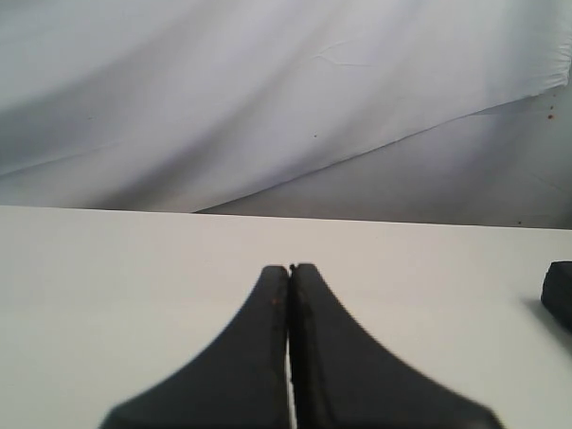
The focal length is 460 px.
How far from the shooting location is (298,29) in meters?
0.78

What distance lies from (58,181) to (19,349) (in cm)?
44.9

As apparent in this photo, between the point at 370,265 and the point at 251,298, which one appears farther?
the point at 370,265

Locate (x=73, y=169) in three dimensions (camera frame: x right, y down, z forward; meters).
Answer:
(-0.364, -0.077, 0.801)

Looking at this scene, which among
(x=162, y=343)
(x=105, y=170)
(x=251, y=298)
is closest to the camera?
(x=251, y=298)

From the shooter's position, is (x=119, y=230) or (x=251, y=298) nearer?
(x=251, y=298)

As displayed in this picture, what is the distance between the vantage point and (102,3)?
0.70 metres

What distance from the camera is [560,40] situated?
34.42 inches

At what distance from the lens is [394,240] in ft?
2.28

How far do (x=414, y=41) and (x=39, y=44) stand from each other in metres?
0.62

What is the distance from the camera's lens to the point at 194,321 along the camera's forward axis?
18.80 inches

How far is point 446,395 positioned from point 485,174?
1019 millimetres

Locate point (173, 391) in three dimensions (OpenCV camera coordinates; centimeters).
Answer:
(-1.5, 2.3, 6.3)

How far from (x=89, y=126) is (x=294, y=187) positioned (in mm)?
390

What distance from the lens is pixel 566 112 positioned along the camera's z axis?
0.94 m

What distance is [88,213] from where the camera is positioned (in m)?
0.69

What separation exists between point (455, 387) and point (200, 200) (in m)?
0.59

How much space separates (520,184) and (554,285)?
55.6cm

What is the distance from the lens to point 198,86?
783 mm

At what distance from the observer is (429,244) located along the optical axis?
68.8 cm

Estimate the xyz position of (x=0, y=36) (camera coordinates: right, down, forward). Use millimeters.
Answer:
(-426, -266, 691)

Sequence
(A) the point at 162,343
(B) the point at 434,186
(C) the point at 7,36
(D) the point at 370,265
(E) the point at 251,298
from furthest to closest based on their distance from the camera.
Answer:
(B) the point at 434,186 → (C) the point at 7,36 → (D) the point at 370,265 → (A) the point at 162,343 → (E) the point at 251,298

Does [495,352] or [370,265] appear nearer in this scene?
[495,352]
